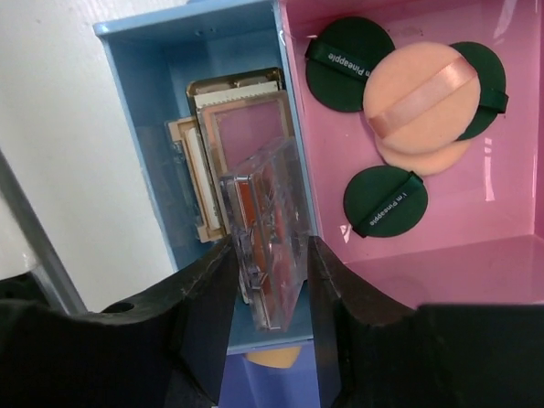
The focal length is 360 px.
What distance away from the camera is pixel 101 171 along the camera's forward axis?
0.241 m

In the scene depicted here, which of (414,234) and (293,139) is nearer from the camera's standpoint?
(293,139)

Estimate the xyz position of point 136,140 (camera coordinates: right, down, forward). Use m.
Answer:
(-0.060, -0.028, 0.160)

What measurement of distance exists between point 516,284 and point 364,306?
0.168 metres

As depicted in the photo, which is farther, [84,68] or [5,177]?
[5,177]

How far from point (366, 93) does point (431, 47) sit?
0.128 feet

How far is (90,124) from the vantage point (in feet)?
0.757

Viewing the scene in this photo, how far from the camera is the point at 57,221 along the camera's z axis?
25.6 cm

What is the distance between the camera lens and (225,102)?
17.5 centimetres

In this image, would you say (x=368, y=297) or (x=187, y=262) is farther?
(x=187, y=262)

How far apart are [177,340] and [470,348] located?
5.5 centimetres

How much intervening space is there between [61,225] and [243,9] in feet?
0.657

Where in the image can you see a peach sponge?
(278,355)

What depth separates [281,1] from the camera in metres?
0.136

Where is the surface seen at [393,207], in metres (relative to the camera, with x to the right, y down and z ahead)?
(0.076, 0.002, 0.221)

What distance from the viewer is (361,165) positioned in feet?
0.742

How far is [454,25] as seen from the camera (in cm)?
19.6

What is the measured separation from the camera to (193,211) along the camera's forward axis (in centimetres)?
20.4
